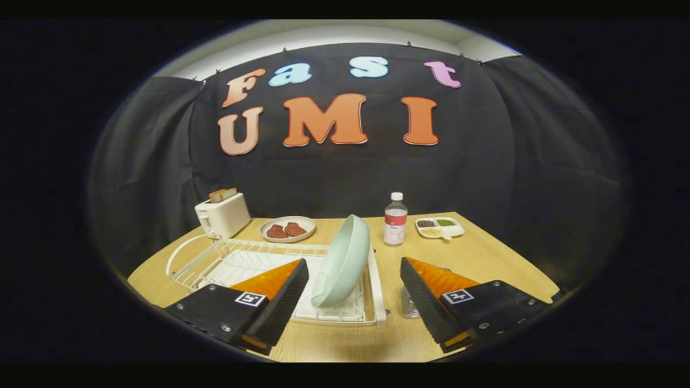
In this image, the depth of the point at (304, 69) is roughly 62 centimeters.
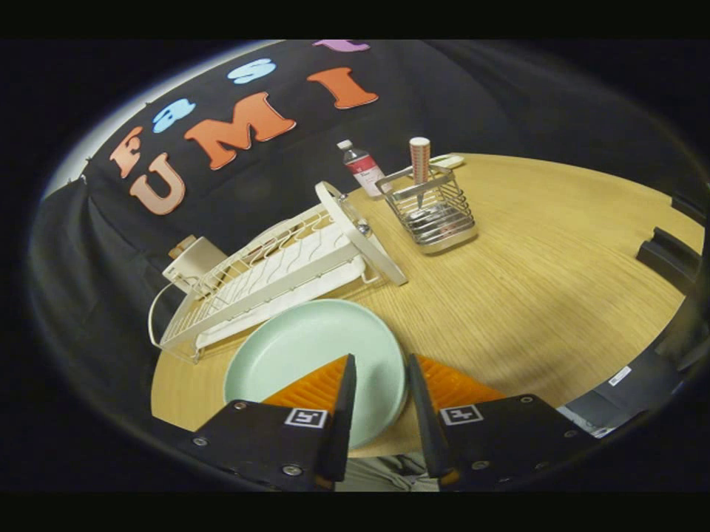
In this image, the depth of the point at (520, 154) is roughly 67 centimeters.
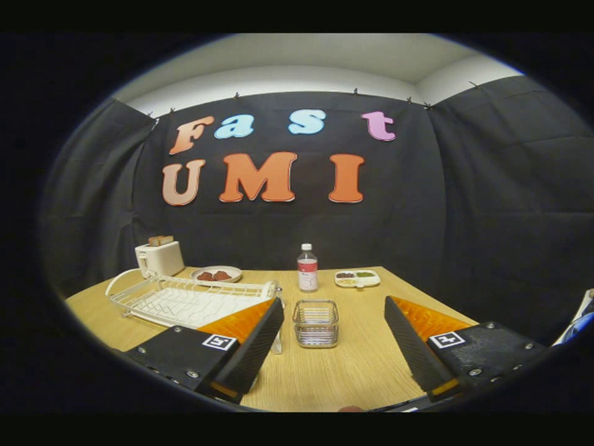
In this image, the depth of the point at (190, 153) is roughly 90 centimeters.
